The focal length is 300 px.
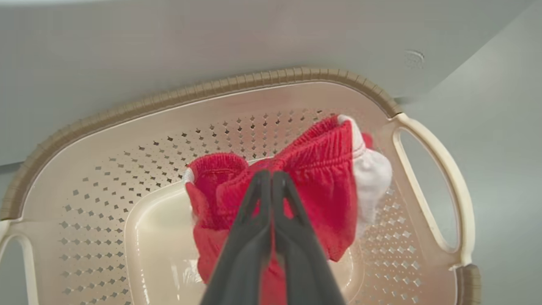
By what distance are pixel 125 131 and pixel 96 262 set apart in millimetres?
125

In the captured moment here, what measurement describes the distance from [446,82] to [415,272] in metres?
0.28

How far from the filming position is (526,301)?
0.32m

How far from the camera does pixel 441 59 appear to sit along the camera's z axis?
0.28m

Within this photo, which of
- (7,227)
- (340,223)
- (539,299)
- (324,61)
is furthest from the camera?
(539,299)

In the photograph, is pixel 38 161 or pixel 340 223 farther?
pixel 38 161

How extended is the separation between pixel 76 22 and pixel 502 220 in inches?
17.04

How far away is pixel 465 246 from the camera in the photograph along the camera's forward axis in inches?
7.02

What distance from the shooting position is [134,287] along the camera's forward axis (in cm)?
28.4

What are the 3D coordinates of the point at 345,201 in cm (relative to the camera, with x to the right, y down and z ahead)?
(2.7, 1.8, 11.4)

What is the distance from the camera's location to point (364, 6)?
6.96 inches

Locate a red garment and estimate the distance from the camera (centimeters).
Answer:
(325, 180), 11.2 centimeters

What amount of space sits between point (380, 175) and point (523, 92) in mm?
426

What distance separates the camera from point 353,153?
0.365 feet

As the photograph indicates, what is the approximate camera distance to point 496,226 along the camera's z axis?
341mm

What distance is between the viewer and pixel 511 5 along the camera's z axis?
0.695 ft

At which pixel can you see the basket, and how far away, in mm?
(220, 88), 212 mm

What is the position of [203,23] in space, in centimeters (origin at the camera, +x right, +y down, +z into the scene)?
(-3.7, -7.1, 16.0)

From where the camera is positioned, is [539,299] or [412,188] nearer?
[412,188]
